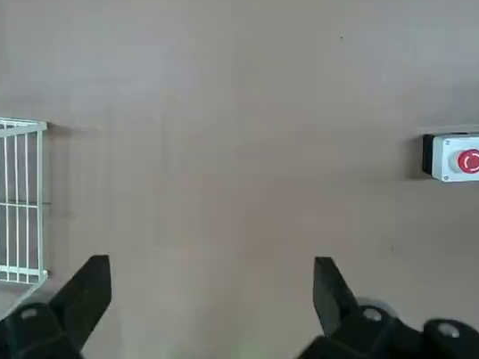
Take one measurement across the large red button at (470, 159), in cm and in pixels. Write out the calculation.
Real span ≈ 3.6 cm
Edges: (470, 150), (470, 173)
Apparent span = 173 - 150 = 23 px
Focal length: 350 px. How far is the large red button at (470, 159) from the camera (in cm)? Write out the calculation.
Depth = focal length * real span / apparent span = 350 * 3.6 / 23 = 54.8 cm
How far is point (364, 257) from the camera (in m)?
0.650
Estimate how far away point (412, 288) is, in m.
0.655
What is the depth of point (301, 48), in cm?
59.6
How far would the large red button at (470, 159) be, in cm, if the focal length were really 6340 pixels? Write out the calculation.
Depth = focal length * real span / apparent span = 6340 * 3.6 / 23 = 992.3 cm
